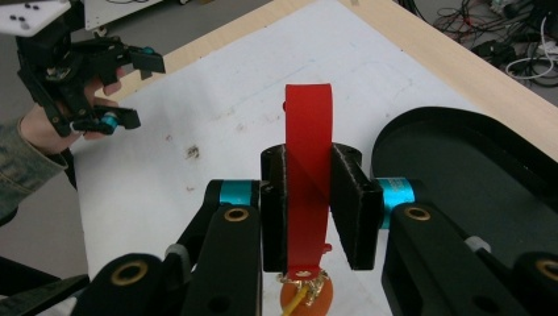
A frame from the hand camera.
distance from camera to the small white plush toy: Not visible
the red strap or the point at (474,123) in front: The red strap
